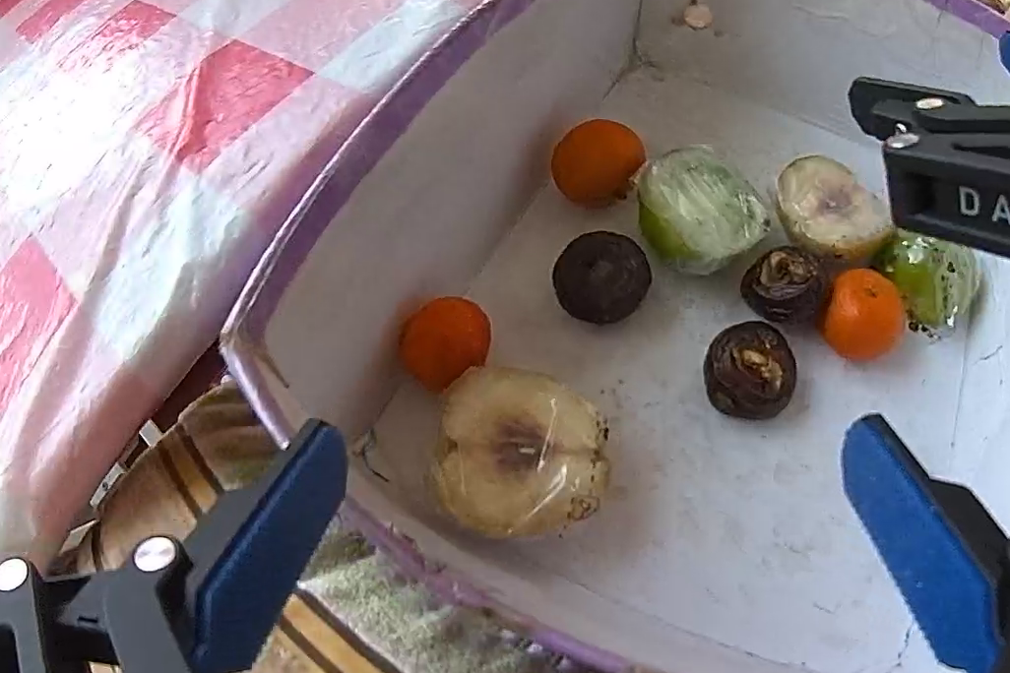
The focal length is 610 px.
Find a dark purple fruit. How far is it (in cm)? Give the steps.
Location: (787, 284)
Opposite edges: (740, 284), (828, 284)
Apparent span = 828 - 740 = 88 px
Real span ≈ 3.9 cm
Distance = focal length × real span / apparent span = 610 × 3.9 / 88 = 27.0 cm
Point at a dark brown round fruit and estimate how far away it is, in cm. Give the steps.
Location: (600, 275)
Opposite edges: (580, 320), (622, 235)
Apparent span = √((622 - 580)² + (320 - 235)²) = 95 px
Real span ≈ 4.0 cm
Distance = focal length × real span / apparent span = 610 × 4.0 / 95 = 25.7 cm
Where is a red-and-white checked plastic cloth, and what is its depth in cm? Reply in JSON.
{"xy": [93, 49], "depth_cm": 20.3}
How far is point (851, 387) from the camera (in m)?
0.250
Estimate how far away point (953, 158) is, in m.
0.105
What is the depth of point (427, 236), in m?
0.223
